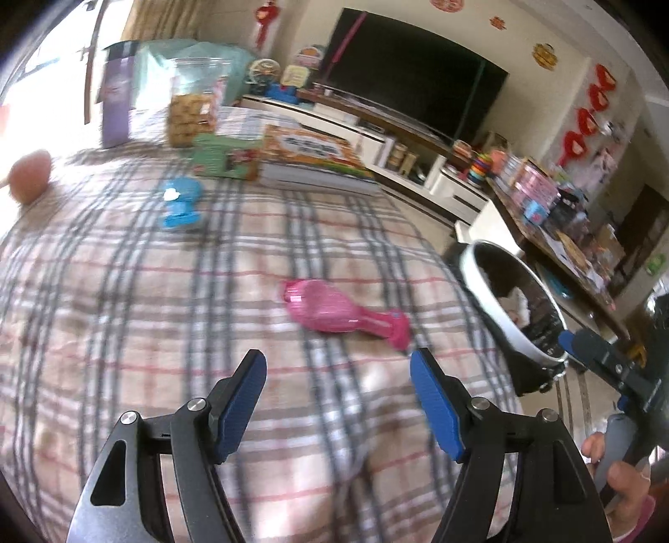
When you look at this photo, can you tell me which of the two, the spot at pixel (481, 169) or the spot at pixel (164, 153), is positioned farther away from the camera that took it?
the spot at pixel (481, 169)

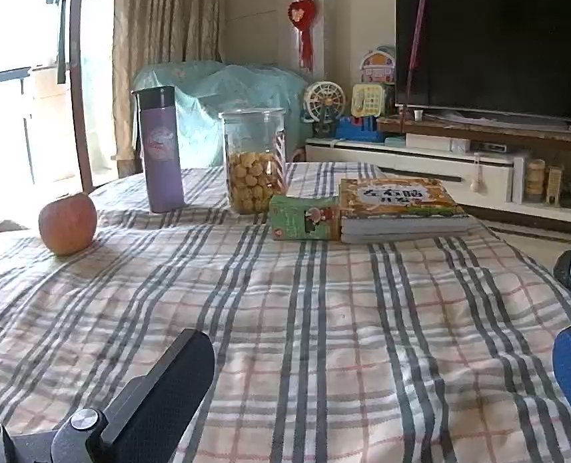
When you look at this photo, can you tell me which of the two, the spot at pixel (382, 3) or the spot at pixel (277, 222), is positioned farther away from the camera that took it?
the spot at pixel (382, 3)

